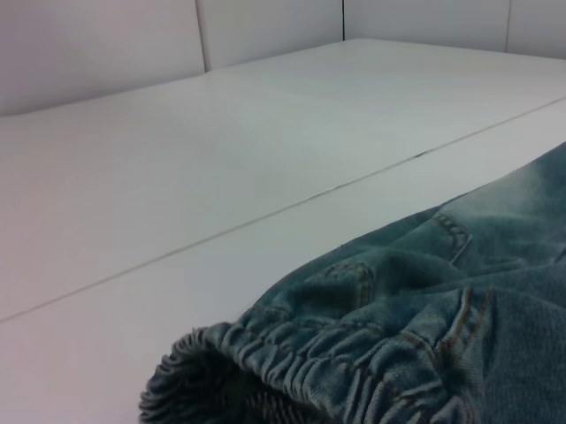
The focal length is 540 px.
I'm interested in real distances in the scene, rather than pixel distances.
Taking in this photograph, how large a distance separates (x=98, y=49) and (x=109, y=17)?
5.4 cm

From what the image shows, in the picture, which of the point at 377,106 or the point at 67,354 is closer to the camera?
the point at 67,354

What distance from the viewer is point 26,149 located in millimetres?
686

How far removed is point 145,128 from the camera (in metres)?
0.726

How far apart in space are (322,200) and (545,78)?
1.660ft

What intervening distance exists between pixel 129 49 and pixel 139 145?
321 mm

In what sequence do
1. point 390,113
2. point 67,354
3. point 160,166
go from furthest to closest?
1. point 390,113
2. point 160,166
3. point 67,354

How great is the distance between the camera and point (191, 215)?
474mm

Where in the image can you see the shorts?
[459, 299]

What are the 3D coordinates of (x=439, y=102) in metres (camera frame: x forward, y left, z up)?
(0.730, -0.218, 0.153)

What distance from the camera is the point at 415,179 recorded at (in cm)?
50.7

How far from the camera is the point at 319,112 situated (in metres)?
0.729

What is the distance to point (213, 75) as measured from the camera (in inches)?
39.33

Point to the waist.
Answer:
(292,371)

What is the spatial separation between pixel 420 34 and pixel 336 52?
7.05 inches

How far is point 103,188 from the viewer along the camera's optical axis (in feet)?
1.792

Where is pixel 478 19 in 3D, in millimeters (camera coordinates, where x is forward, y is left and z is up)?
(1014, -375, 364)

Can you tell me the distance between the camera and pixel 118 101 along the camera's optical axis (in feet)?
2.891

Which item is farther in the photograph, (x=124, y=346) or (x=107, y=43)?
(x=107, y=43)
